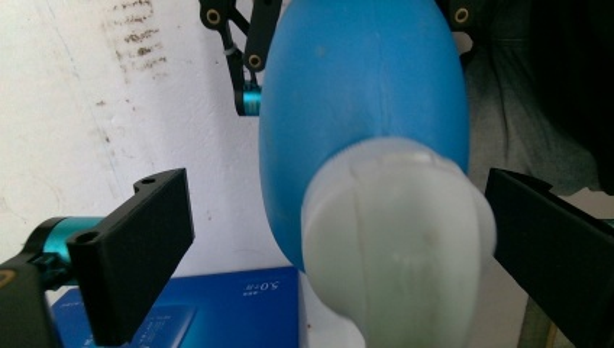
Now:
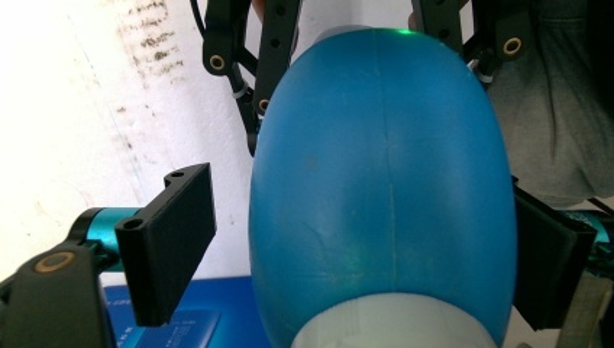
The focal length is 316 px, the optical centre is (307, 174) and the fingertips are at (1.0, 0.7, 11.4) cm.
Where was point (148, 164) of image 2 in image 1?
[126, 159]
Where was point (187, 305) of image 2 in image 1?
[161, 302]
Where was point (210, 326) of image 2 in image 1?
[186, 320]
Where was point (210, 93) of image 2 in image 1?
[192, 89]
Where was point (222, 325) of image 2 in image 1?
[198, 319]
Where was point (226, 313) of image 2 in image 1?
[202, 307]
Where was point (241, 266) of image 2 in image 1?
[217, 262]
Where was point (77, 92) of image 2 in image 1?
[55, 83]
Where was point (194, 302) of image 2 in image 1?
[169, 299]
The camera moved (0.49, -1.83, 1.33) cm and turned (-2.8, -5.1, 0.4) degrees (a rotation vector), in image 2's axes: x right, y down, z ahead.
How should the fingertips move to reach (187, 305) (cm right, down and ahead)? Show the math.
Same point in image 1: (161, 302)
Lens distortion: small
Corrected for the turn = (161, 302) rotated by (2.8, 5.1, -0.4) degrees = (197, 281)
Shift in y = 281 − 305 = -24 px
Pixels from centre = 281 − 174 = 107 px
Depth = (focal length × move down − pixels from centre × move ahead) ÷ shift = (316 × (-1.83) − 107 × 1.33) ÷ (-24) = (-578.28 − 142.31) ÷ (-24) = -720.59 ÷ (-24) = 30.0 cm
Right of the camera ≈ -11.5 cm
Down from the camera ≈ 12.6 cm
From the fingertips = (right, down, depth) − fingertips = (-11.5, 12.6, 30.0) − (1.0, 0.7, 11.4) = (-12.5, 11.9, 18.6) cm
Would the fingertips close on that exact spot? no
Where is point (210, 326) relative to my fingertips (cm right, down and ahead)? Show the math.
Same point in image 1: (186, 320)
Lens distortion: small
Corrected for the turn = (186, 320) rotated by (2.8, 5.1, -0.4) degrees = (220, 298)
Shift in y = 298 − 326 = -28 px
Pixels from centre = 298 − 174 = 124 px
Depth = (focal length × move down − pixels from centre × move ahead) ÷ shift = (316 × (-1.83) − 124 × 1.33) ÷ (-28) = (-578.28 − 164.92) ÷ (-28) = -743.2 ÷ (-28) = 26.5 cm
Right of the camera ≈ -8.2 cm
Down from the camera ≈ 12.9 cm
From the fingertips = (right, down, depth) − fingertips = (-8.2, 12.9, 26.5) − (1.0, 0.7, 11.4) = (-9.2, 12.2, 15.1) cm
Would the fingertips close on that exact spot? no
